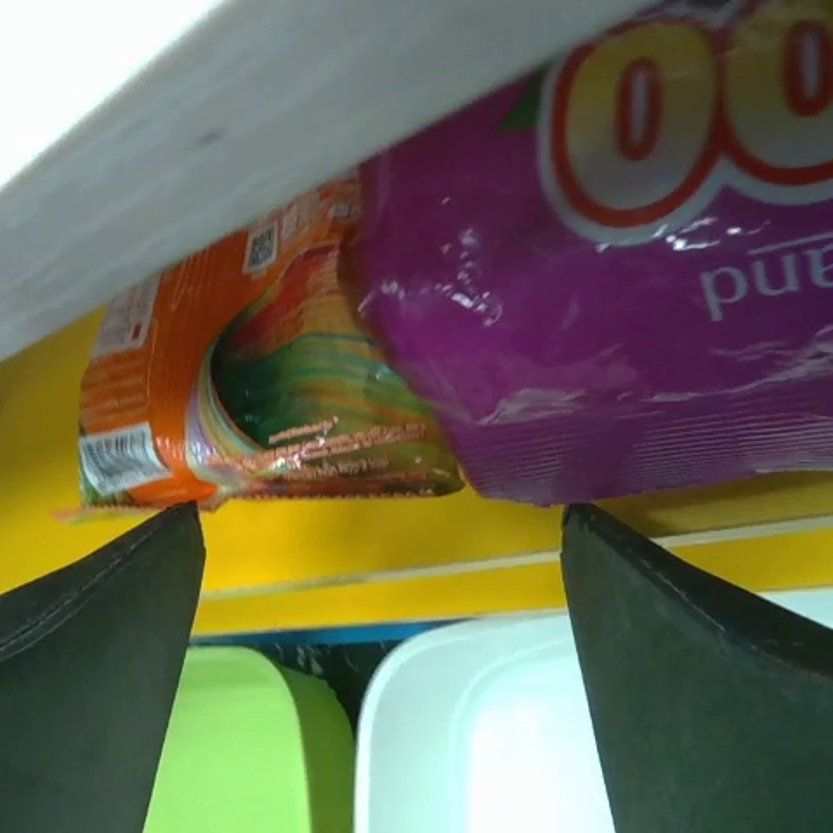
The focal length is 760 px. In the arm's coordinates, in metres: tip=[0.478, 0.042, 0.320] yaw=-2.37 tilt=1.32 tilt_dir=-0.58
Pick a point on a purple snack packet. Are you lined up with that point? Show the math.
Purple snack packet: pixel (738, 255)
Spot straight below the gripper: (457, 541)
Error right in the picture ≈ 0.079 m
Error up in the picture ≈ 0.011 m
Picture right, in the arm's axes = (cos(yaw), sin(yaw)) = (cos(-2.37), sin(-2.37)) = (-0.717, -0.697)
Picture up, in the arm's axes = (-sin(yaw), cos(yaw)) = (0.697, -0.717)
Move = error right × picture right + error up × picture up = 0.079 × (-0.717, -0.697) + 0.011 × (0.697, -0.717) = (-0.049, -0.063) m
Target = tip + move = (0.478, 0.042) + (-0.049, -0.063) = (0.429, -0.021) m
Length of the move = √((-0.049)² + (-0.063)²) = 0.080 m
Lined up (within 0.02 m)? 0.080 ≥ 0.02, so no
